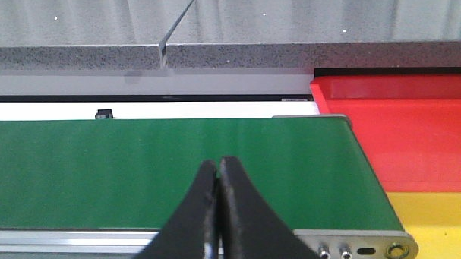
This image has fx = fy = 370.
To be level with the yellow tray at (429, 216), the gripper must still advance 0.17 metres.
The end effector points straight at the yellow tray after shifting 0.18 metres to the right and 0.15 metres down.
